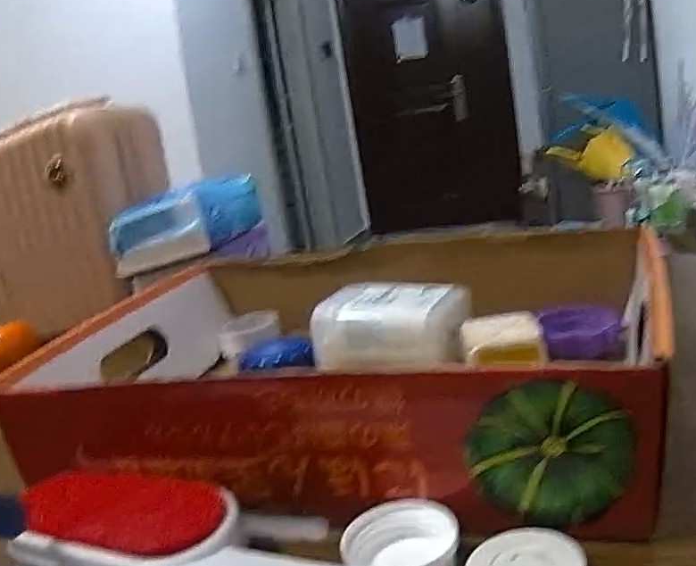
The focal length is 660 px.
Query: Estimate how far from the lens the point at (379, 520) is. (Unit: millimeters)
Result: About 229 millimeters.
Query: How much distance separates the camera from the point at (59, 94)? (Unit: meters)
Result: About 2.979 meters.
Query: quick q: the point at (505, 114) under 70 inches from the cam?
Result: No.
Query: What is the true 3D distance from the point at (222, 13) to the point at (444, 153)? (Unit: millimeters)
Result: About 2168 millimeters.
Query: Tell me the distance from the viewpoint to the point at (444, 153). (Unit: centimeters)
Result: About 484.4 centimeters.
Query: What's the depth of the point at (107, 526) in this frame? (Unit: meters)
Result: About 0.239 meters.
